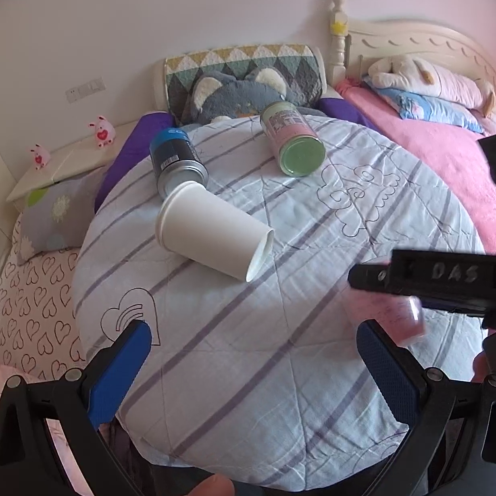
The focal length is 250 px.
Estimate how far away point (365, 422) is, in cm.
14.2
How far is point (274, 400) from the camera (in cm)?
16.3
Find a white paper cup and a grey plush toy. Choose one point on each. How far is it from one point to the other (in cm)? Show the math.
White paper cup: pixel (196, 226), depth ≈ 20.4 cm
Grey plush toy: pixel (220, 96), depth ≈ 79.0 cm
Difference across the image ≈ 55.2 cm
Depth difference = 79.0 - 20.4 = 58.6 cm
Total distance = √(difference across the image² + depth difference²) = √(55.2² + 58.6²) = 80.5 cm
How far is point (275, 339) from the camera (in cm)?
19.4
